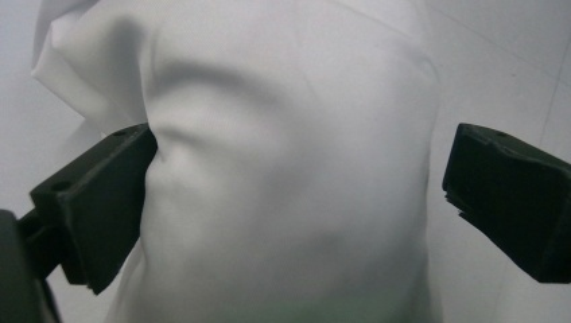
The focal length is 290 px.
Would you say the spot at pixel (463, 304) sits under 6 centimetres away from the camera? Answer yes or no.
No.
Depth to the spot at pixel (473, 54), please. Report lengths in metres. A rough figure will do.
The spot at pixel (473, 54) sits 0.16 metres from the camera.
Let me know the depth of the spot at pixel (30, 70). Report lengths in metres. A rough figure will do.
Measured from the camera, the spot at pixel (30, 70) is 0.13 metres away.
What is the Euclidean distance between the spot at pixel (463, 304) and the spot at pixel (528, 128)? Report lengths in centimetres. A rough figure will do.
The distance from the spot at pixel (463, 304) to the spot at pixel (528, 128) is 10 centimetres.
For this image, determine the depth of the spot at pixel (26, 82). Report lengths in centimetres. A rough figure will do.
From where the picture was taken, the spot at pixel (26, 82) is about 13 centimetres away.
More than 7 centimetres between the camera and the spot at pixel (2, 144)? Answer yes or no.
Yes.
